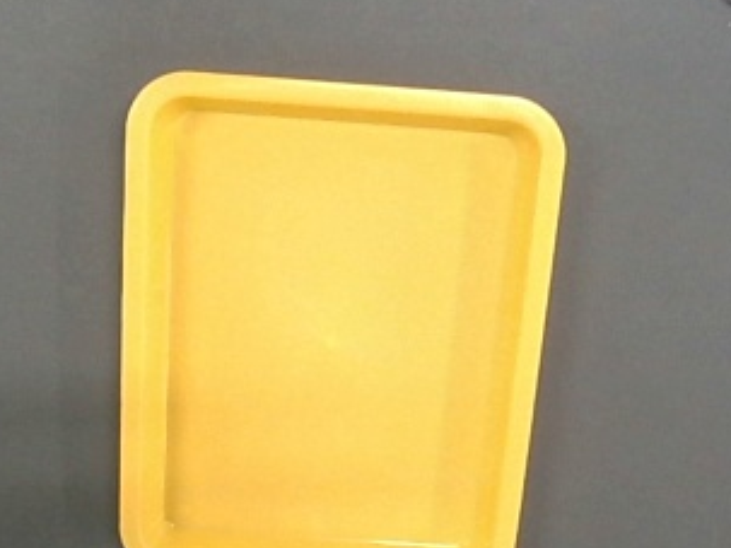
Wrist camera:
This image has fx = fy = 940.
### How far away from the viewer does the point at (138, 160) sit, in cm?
56.8 centimeters

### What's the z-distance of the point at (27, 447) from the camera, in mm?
630 millimeters

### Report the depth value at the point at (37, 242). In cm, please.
60.5 centimeters

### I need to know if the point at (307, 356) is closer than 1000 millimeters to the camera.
yep

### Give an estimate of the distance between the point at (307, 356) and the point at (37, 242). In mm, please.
192 millimeters

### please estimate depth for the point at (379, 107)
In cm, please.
57.1 centimeters

